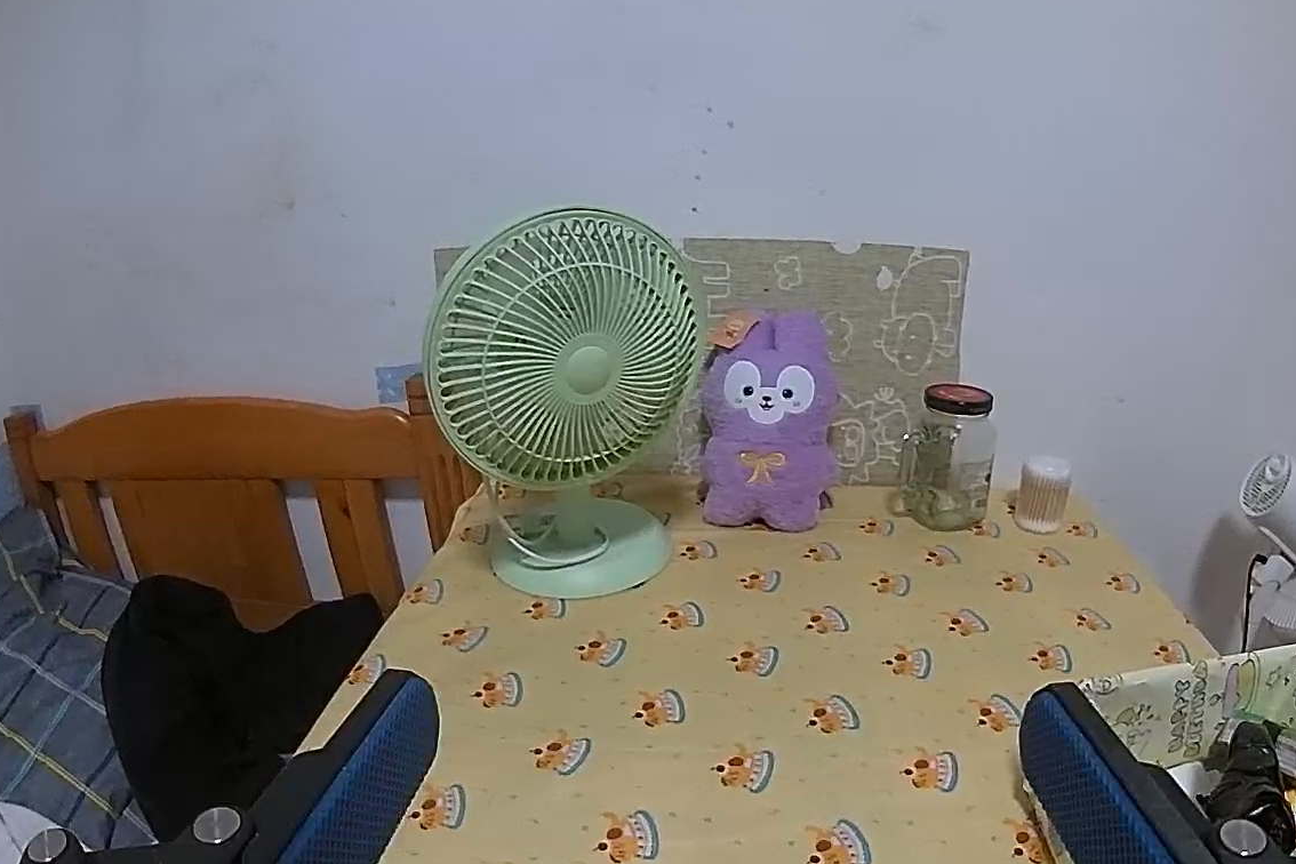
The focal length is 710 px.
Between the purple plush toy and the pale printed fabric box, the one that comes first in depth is the pale printed fabric box.
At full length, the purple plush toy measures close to 0.219m.
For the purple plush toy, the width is 0.121m.
